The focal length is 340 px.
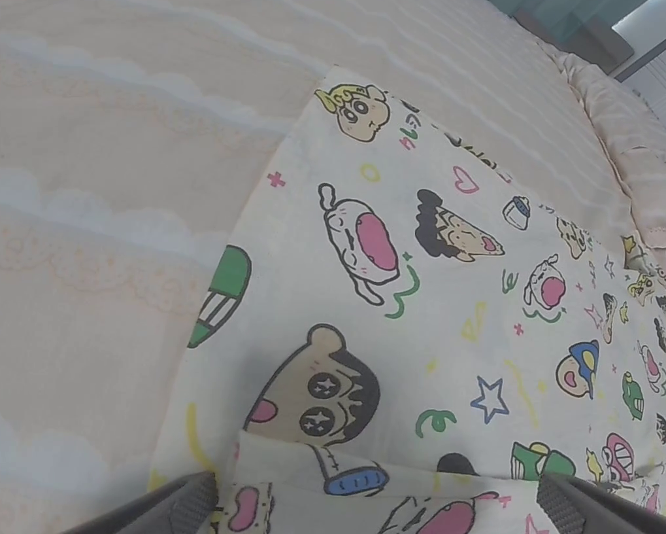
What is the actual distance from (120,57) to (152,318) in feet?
0.443

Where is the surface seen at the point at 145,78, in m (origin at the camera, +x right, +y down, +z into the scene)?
(-0.089, -0.089, 0.142)

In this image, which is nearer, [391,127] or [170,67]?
[170,67]

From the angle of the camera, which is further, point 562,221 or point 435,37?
point 435,37

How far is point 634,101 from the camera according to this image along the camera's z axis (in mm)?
727

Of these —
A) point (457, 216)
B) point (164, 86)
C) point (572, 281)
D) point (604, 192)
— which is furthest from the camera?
point (604, 192)

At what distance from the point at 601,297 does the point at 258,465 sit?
0.952 ft

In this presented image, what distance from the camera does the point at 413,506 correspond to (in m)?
0.093

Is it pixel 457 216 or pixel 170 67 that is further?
pixel 457 216

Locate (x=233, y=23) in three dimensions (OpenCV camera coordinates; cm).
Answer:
(-6.5, -15.4, 19.0)

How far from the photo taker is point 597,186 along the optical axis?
40.3cm

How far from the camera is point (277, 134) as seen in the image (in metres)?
0.158

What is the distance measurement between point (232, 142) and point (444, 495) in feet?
0.541

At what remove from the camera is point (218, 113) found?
15.0cm

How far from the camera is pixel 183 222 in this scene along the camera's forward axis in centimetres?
11.9

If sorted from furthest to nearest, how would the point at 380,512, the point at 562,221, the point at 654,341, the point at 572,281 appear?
the point at 654,341 > the point at 562,221 > the point at 572,281 > the point at 380,512

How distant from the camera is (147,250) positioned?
10.9cm

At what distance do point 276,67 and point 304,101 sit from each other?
3.1cm

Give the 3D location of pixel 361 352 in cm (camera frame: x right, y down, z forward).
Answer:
(1.0, 3.1, 12.1)

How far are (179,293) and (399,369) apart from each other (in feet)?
0.274

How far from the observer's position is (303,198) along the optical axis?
144 mm

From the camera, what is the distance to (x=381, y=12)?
309mm

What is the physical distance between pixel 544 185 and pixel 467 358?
236 mm
